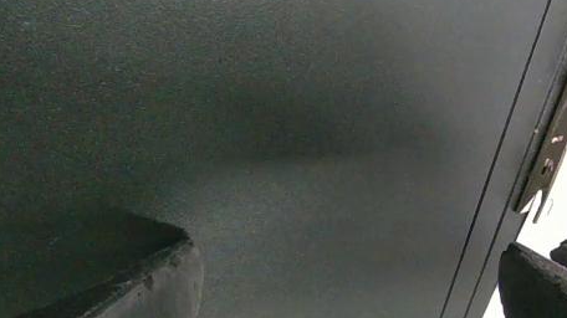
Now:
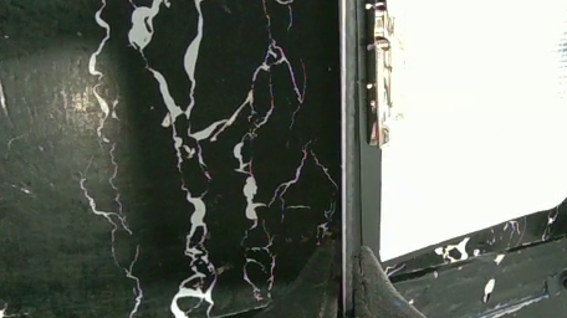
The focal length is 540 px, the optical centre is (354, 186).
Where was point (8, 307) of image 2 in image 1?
out of view
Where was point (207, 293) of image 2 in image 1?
out of view
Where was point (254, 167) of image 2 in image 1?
out of view
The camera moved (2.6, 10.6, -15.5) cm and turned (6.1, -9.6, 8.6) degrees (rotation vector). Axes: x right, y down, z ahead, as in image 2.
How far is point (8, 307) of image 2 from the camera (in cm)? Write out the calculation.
Match in image 1: out of view, so can't triangulate
Depth by eye ≈ 28.3 cm
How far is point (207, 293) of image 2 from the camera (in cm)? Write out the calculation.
Match in image 1: out of view, so can't triangulate
Depth by eye ≈ 34.2 cm
